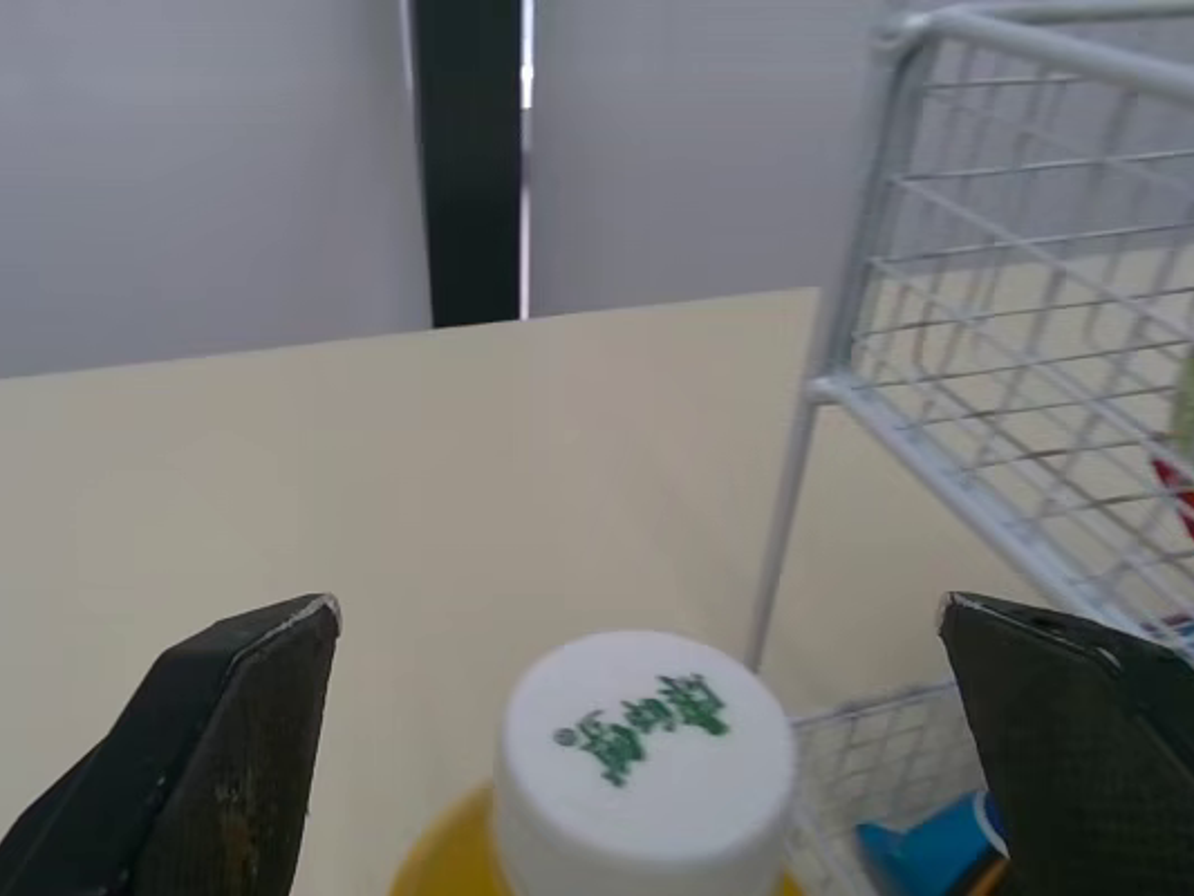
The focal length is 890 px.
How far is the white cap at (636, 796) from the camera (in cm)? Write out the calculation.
Real size ≈ 2.7 cm
Edge pixels: (496, 776), (787, 819)
Size in the image = sqrt((787 - 496)^2 + (819 - 776)^2) = 294 px
Depth = focal length * real size / size in the image = 890 * 2.7 / 294 = 8.2 cm
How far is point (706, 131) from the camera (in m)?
0.63
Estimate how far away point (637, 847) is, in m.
0.08
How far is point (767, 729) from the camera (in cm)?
8.5
